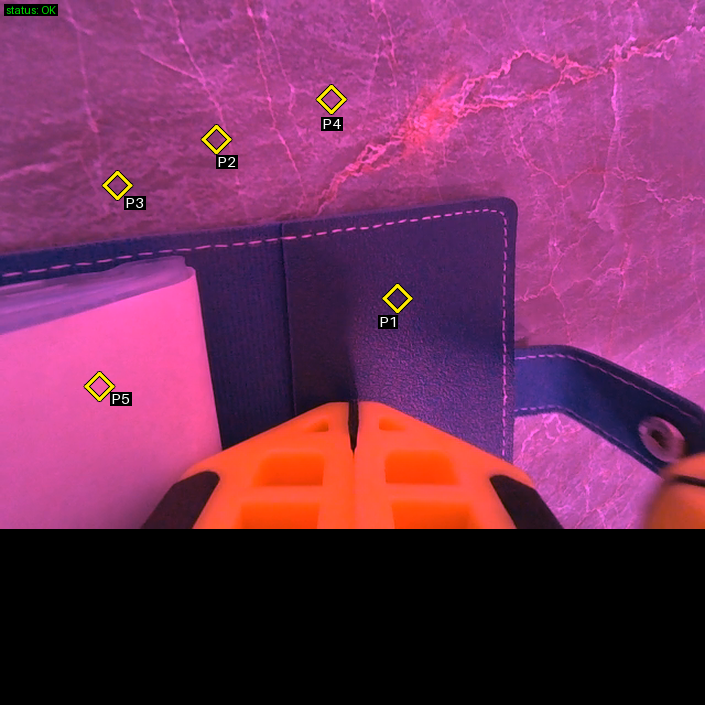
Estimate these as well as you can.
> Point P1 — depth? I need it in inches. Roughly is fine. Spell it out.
four inches
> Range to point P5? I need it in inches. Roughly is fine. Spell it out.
two inches
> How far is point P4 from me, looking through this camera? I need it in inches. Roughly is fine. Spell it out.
three inches
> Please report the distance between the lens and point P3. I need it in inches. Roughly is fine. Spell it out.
three inches
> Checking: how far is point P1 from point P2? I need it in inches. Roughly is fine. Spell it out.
two inches
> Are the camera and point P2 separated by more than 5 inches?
no
